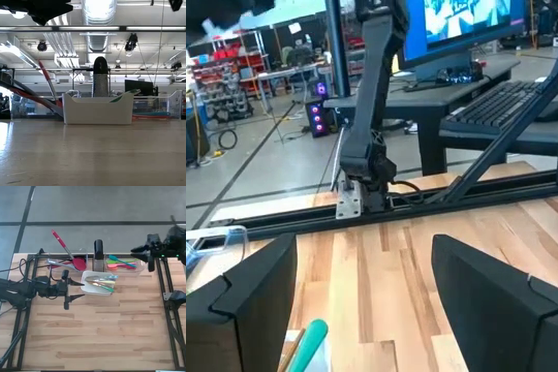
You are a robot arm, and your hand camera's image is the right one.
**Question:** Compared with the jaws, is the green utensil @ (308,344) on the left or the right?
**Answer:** left

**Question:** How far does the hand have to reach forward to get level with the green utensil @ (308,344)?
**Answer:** 153 millimetres

